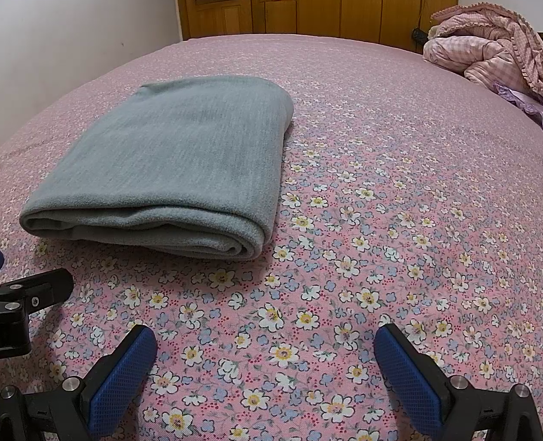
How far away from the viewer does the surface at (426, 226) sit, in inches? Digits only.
5.3
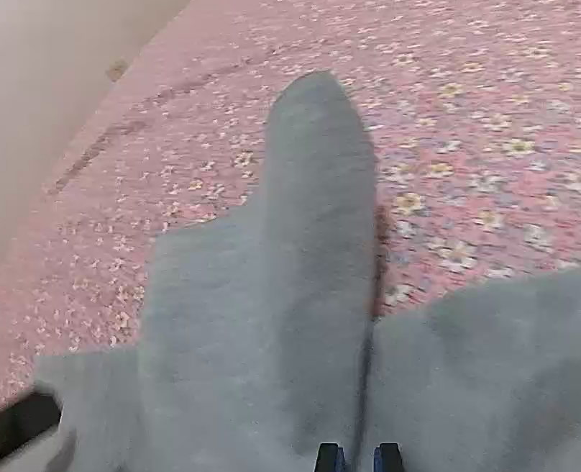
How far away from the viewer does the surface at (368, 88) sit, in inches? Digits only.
8.7
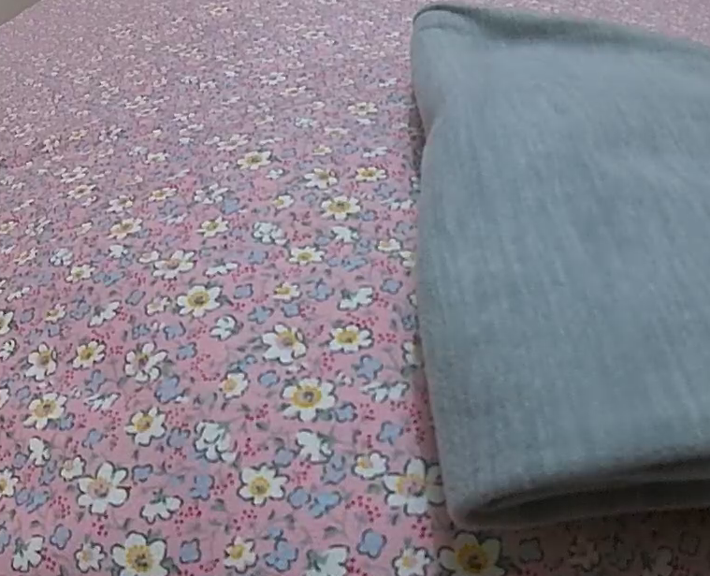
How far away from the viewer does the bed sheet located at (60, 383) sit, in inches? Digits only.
4.9
